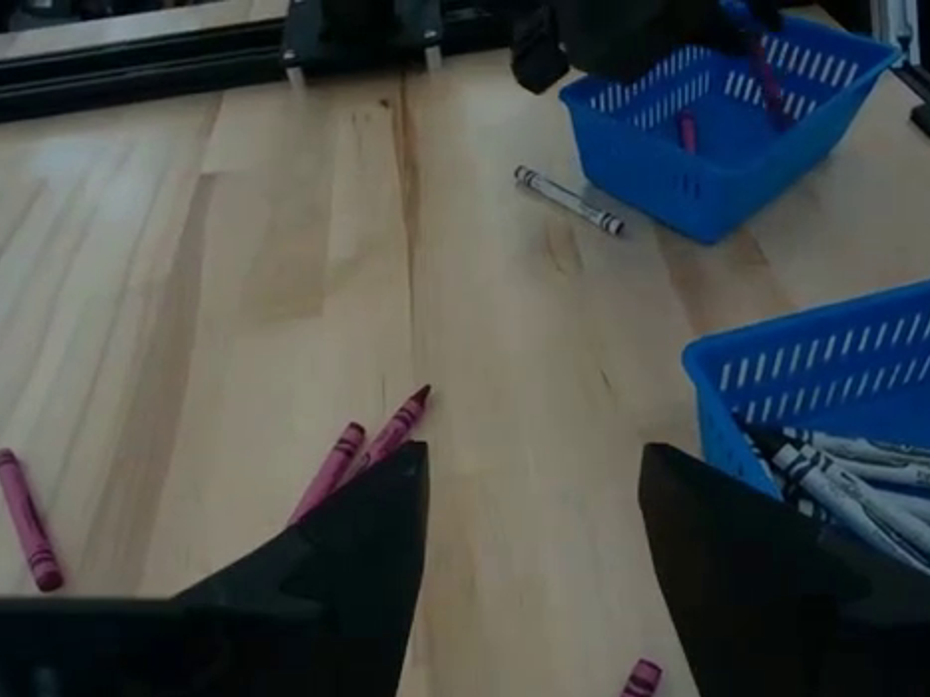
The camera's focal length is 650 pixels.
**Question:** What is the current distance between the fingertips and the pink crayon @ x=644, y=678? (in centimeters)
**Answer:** Looks like 13.5 cm.

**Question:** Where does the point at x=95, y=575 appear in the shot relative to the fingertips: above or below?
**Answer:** In the shot, the point at x=95, y=575 is below the fingertips.

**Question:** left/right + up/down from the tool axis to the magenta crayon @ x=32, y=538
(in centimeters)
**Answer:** Shift 19.3 cm left and 10.0 cm down.

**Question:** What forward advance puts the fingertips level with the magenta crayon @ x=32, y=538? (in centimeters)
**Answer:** It's 12.2 cm.

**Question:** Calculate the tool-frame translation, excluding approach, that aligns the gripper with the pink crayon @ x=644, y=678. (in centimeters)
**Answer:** Move the gripper 4.2 cm right and 11.1 cm down.

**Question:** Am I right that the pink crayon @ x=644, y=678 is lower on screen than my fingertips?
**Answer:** Yes.

